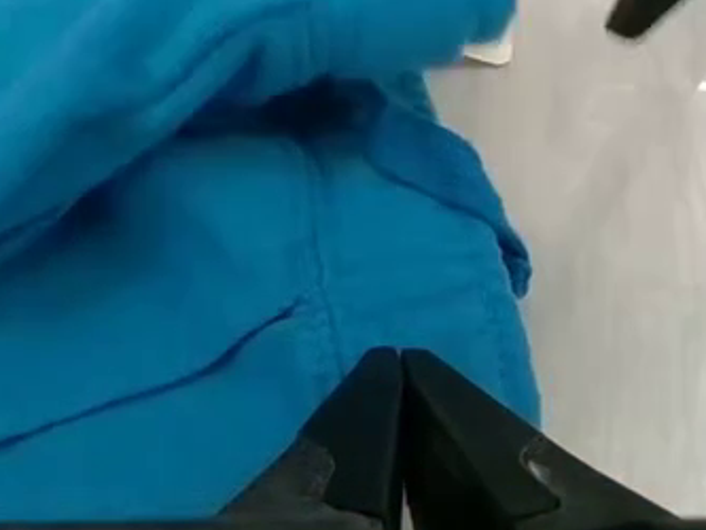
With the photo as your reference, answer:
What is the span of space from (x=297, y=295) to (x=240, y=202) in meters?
0.020

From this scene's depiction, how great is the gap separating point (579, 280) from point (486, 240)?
3.8 cm

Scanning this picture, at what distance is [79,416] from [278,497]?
0.195ft

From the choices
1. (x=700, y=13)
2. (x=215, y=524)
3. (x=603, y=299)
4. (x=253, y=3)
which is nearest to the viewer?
(x=215, y=524)

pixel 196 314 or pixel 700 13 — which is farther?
pixel 700 13

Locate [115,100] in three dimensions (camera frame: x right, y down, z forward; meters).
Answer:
(-0.037, -0.025, 0.105)

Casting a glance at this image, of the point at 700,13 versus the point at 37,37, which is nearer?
the point at 37,37

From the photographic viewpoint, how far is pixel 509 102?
17.7cm

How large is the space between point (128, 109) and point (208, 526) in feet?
0.277

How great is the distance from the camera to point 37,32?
118 mm

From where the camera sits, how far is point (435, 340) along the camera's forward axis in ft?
0.369

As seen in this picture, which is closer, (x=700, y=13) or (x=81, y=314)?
(x=81, y=314)

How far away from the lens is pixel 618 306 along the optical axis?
144 mm

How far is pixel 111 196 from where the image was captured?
0.123m

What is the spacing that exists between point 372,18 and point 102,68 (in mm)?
42

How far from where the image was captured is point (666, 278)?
15.0cm

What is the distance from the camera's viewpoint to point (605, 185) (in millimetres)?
165

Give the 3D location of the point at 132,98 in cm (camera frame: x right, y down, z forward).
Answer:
(-3.4, -2.6, 10.5)

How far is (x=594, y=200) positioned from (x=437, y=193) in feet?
0.186

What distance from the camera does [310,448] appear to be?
0.072 metres

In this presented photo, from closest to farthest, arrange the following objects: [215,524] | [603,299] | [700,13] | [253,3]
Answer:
[215,524], [253,3], [603,299], [700,13]

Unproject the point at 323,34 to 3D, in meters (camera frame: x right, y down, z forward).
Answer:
(-0.005, -0.036, 0.107)

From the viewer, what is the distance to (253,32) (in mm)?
105
